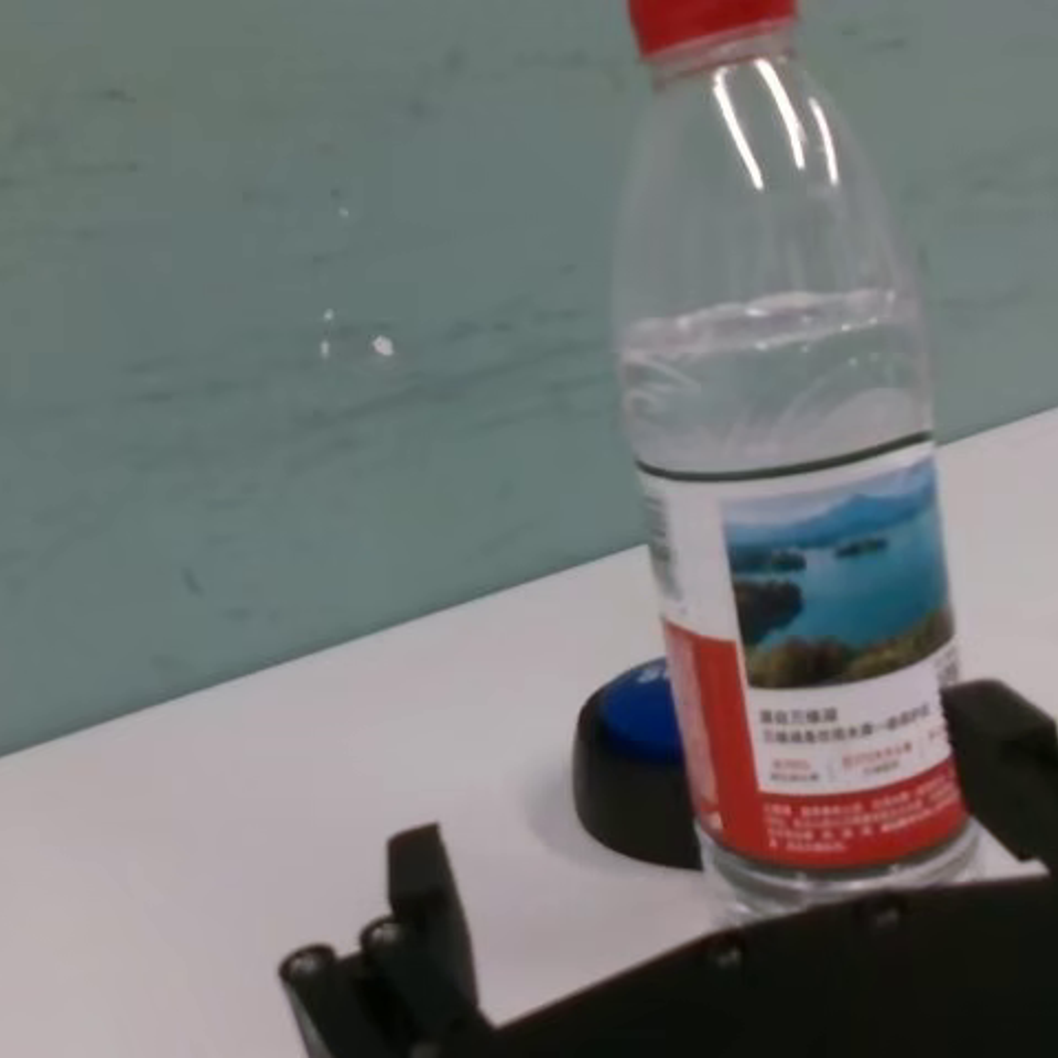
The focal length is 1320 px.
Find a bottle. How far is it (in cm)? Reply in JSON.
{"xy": [768, 314], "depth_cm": 25.7}
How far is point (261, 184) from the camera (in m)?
0.535
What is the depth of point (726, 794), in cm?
29.3
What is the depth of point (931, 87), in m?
0.650
